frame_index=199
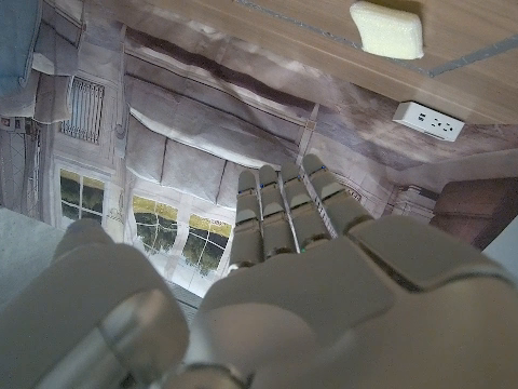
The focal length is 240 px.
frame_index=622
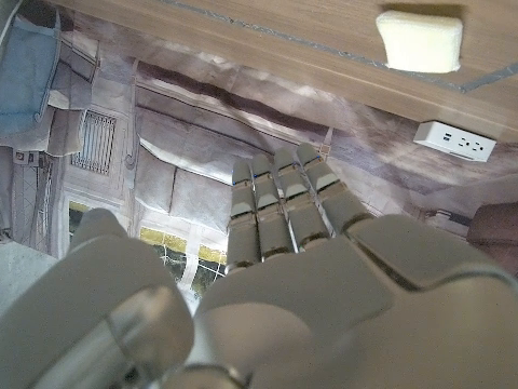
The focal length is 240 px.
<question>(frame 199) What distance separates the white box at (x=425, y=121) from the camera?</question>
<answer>59.3 cm</answer>
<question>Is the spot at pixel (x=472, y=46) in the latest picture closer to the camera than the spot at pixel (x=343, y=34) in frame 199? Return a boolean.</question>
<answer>true</answer>
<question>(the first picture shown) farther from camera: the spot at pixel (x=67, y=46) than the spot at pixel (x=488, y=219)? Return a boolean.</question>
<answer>true</answer>
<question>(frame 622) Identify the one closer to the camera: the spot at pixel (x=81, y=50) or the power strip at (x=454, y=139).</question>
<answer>the power strip at (x=454, y=139)</answer>
